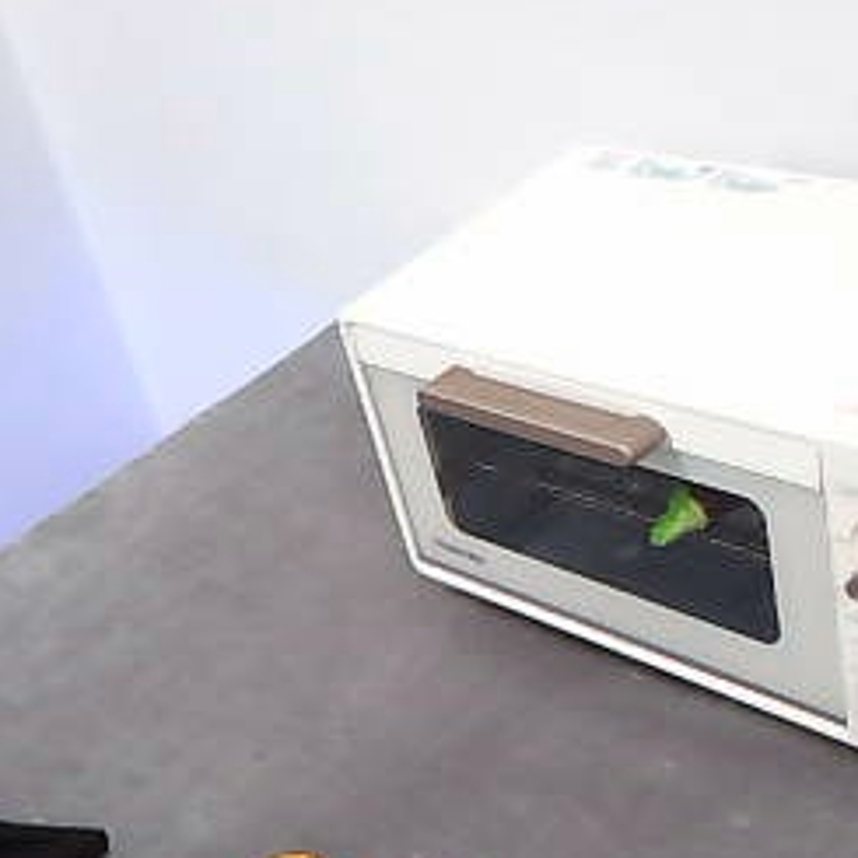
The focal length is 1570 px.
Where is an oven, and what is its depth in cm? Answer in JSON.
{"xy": [807, 316], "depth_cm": 71.2}
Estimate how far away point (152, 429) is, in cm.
186.1
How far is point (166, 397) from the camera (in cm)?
180.0
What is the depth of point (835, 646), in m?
0.72
